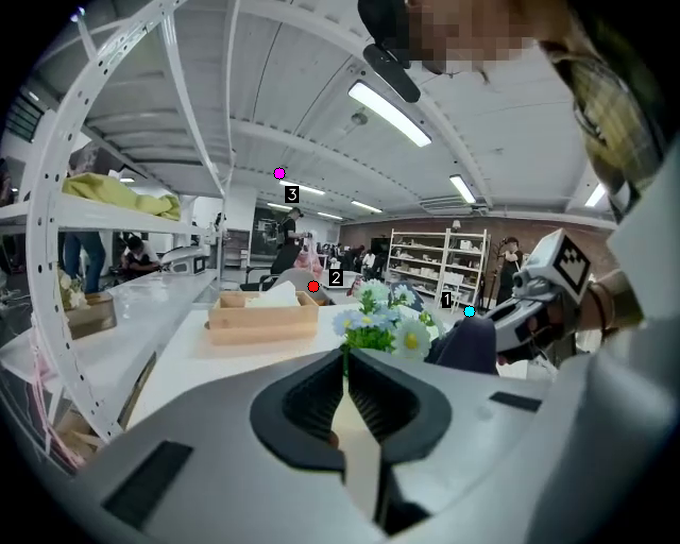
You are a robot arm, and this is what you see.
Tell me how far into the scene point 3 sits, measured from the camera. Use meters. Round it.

3.9 meters

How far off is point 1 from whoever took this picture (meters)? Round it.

3.4 meters

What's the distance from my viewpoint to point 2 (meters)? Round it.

1.2 meters

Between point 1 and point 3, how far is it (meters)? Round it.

6.2 meters

